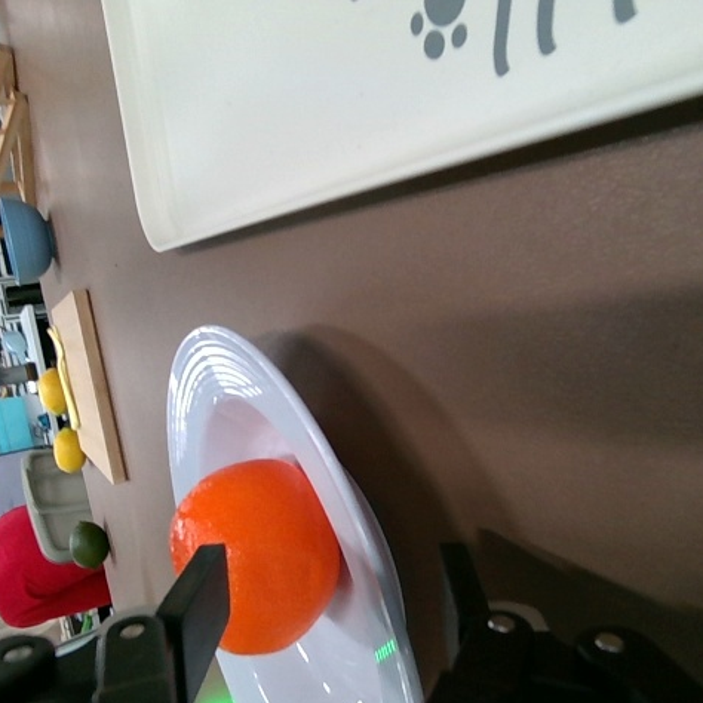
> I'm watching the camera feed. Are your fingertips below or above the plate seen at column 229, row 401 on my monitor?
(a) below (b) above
a
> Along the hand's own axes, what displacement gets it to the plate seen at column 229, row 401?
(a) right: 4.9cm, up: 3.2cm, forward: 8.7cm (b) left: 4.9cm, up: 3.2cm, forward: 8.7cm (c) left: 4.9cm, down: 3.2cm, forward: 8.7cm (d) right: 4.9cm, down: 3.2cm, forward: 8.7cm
b
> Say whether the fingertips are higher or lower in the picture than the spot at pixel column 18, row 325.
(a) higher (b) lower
b
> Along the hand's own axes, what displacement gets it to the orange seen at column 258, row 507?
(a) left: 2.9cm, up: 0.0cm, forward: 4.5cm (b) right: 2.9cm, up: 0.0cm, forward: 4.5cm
a
